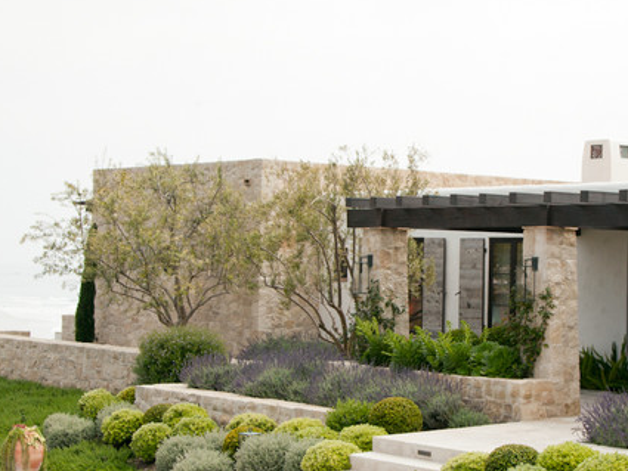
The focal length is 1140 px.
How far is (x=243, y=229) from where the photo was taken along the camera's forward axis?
2330 centimetres

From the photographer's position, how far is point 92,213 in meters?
25.0

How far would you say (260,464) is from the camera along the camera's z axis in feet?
43.7

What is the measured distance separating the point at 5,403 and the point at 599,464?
1482 centimetres

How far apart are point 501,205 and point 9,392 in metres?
12.0

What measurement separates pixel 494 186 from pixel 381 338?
8708mm

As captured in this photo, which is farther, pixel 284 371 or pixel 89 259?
pixel 89 259

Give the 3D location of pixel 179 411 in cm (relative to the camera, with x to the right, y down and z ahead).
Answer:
(-192, 255, 1676)

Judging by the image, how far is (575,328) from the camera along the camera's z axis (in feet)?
52.3

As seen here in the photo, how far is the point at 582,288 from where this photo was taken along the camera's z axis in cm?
1815

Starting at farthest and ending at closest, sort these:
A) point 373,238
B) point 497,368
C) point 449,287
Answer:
1. point 449,287
2. point 373,238
3. point 497,368

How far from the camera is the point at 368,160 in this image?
866 inches

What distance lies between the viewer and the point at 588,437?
13.1m

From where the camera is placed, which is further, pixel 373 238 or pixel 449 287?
pixel 449 287

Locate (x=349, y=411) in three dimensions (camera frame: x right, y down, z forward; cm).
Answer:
(47, 229, 1483)

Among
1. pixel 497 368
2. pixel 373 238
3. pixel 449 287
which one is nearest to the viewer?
pixel 497 368

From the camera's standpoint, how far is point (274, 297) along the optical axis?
78.7 feet

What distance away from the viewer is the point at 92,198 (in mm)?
24679

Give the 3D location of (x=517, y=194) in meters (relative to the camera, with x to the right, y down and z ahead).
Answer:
(3.03, -0.62, 16.75)

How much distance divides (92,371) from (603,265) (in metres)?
10.4

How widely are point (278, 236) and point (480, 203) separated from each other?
4807 mm

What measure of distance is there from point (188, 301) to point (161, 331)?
3.05 meters
